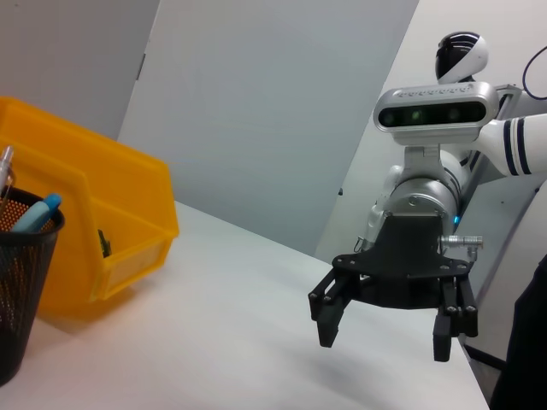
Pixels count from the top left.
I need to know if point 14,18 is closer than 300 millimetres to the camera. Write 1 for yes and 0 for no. 0
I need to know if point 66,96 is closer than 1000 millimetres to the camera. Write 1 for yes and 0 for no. 1
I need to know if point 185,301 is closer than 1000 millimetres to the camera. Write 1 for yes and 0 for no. 1
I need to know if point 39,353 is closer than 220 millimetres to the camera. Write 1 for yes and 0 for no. 0
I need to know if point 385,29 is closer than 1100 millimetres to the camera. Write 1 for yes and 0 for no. 1
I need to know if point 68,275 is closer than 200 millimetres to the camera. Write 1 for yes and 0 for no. 0
